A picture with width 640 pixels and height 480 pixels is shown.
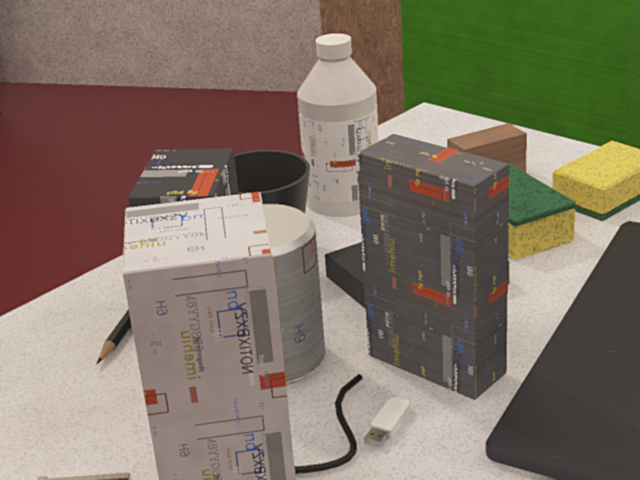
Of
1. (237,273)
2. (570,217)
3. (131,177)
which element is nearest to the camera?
(237,273)

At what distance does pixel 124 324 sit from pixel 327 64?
0.29m

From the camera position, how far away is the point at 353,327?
2.753 feet

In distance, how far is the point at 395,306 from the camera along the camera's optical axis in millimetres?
763

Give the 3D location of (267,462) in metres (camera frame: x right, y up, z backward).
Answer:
(-0.028, -0.119, -0.596)

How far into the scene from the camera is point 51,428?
2.473 feet

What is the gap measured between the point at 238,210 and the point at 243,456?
0.13 meters

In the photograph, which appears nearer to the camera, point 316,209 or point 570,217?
point 570,217

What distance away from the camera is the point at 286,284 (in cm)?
73.9

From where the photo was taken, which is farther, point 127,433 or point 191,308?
point 127,433

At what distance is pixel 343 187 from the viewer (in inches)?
38.86

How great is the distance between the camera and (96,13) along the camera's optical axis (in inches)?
158.61

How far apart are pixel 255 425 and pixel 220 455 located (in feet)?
0.09

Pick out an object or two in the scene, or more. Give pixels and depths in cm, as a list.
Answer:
- sponge [601, 180]: 95.7 cm
- box [435, 261]: 72.0 cm

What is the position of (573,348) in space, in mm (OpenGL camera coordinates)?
(177, -76, -774)

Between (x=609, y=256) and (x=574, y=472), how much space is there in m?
0.27

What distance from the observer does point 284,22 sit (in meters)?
3.85

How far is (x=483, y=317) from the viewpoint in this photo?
28.57 inches
